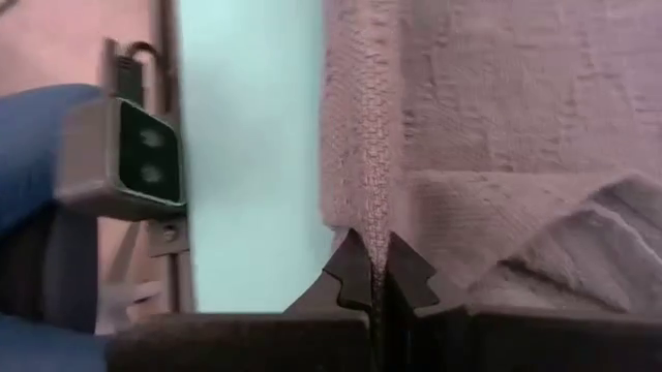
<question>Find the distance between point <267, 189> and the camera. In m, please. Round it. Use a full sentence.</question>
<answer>Along the camera's viewing axis, point <267, 189> is 0.17 meters out.</answer>
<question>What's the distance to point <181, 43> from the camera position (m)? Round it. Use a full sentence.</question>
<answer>The camera is separated from point <181, 43> by 0.20 meters.</answer>
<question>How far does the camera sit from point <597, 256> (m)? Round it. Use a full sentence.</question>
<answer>Looking through the camera, point <597, 256> is about 0.13 meters away.</answer>
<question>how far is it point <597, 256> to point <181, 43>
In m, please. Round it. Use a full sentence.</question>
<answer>The estimated distance from point <181, 43> to point <597, 256> is 0.23 meters.</answer>
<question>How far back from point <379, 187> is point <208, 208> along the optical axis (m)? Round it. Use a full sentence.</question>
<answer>With point <379, 187> set to zero depth, point <208, 208> sits at 0.08 meters.</answer>
